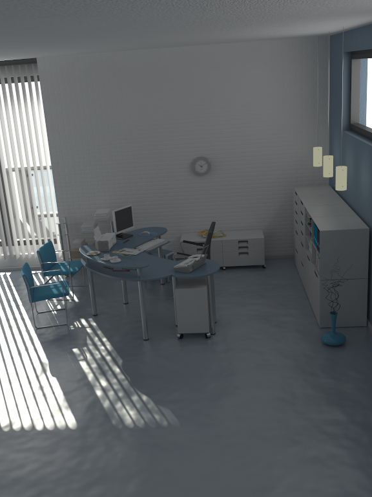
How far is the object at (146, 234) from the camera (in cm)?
794.2
